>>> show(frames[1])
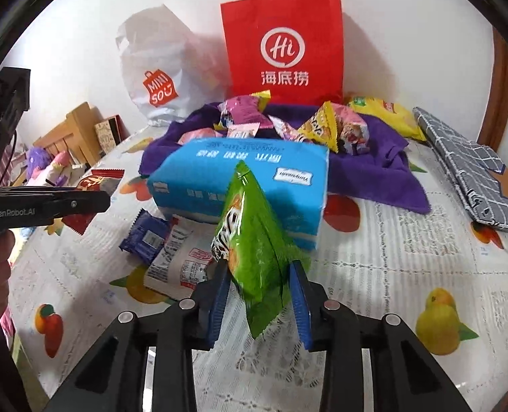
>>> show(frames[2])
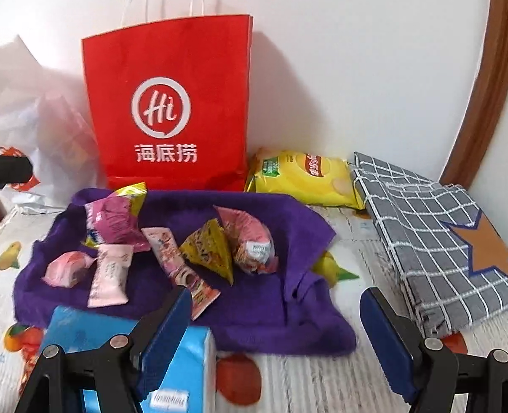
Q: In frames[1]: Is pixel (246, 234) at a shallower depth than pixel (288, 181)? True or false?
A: true
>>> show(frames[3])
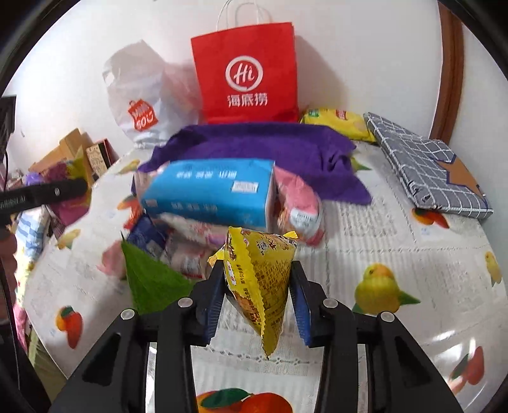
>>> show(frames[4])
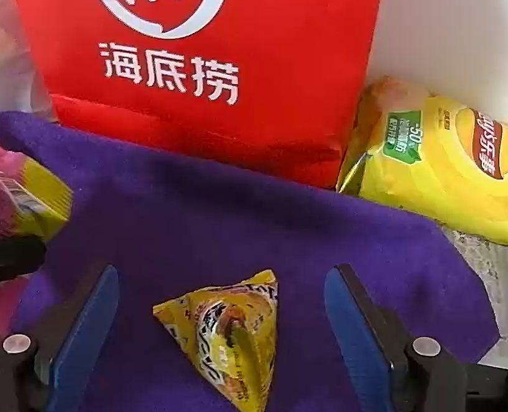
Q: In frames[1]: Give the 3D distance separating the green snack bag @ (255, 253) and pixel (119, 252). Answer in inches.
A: 6.5
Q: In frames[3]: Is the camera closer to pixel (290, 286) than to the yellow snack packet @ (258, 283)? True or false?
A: false
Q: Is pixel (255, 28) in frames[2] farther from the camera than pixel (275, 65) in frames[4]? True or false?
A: true
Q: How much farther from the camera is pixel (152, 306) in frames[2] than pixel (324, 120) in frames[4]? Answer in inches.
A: 1.6
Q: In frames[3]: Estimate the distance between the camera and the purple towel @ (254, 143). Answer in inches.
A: 15.5
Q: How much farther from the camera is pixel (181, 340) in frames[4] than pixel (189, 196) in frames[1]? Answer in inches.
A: 1.1
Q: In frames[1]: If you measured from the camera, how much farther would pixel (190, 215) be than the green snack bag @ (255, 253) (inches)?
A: 3.2
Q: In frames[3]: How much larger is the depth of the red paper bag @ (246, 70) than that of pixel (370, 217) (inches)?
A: 4.1
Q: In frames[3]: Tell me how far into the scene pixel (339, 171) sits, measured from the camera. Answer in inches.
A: 9.5
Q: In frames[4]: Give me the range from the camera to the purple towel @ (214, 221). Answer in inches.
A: 9.6
